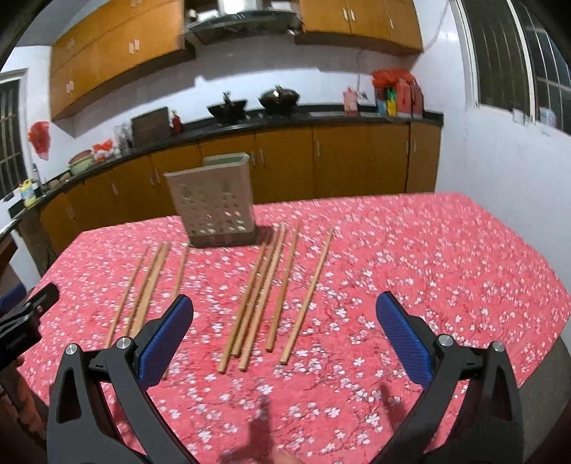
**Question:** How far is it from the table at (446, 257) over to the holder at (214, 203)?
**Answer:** 38.3 cm

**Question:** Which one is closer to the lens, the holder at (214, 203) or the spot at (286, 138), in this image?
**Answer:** the holder at (214, 203)

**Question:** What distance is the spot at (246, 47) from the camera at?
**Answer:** 136.4 cm

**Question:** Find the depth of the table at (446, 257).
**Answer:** 28.5 cm

